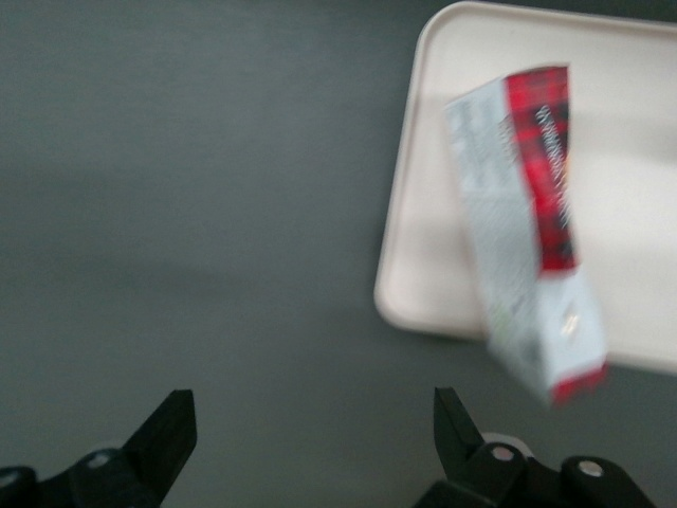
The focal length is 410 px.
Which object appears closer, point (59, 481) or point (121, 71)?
point (59, 481)

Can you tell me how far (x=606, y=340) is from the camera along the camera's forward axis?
37.0 centimetres

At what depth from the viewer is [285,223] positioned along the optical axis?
37.1 cm

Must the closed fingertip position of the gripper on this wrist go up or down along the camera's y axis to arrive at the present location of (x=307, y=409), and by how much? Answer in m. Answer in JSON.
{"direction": "down", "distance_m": 0.102}

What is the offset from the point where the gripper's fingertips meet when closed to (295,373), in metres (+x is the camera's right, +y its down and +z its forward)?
(-0.034, 0.062, 0.249)

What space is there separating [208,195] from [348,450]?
0.29 m

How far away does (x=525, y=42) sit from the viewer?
313 mm

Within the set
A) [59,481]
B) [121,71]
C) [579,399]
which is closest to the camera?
[59,481]

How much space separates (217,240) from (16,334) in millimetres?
251

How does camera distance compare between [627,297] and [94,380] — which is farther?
[94,380]

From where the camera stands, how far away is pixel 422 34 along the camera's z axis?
0.32m

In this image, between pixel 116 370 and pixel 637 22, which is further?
pixel 116 370

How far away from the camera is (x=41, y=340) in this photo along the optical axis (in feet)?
1.41

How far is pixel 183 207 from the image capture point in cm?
37.6

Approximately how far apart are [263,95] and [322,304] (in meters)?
0.19

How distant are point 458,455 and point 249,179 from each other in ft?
0.99

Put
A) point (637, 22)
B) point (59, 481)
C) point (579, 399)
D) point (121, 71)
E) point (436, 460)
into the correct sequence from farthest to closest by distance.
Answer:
point (436, 460) > point (579, 399) > point (121, 71) > point (637, 22) > point (59, 481)

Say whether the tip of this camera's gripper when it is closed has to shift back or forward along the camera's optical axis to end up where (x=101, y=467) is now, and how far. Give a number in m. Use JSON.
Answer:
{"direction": "back", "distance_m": 0.063}

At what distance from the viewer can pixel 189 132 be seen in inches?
14.06

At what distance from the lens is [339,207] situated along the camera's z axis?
363mm

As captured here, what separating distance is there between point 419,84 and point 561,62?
0.11m

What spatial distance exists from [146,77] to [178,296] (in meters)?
0.20

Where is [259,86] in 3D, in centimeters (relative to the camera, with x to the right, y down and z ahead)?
(-6.8, -14.5, 34.2)

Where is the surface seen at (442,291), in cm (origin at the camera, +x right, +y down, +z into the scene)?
(9.2, 2.9, 37.3)

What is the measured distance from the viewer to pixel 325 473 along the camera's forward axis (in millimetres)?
442

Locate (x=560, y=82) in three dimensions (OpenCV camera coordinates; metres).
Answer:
(0.142, -0.115, 0.264)

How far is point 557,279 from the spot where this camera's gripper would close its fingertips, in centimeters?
19.0
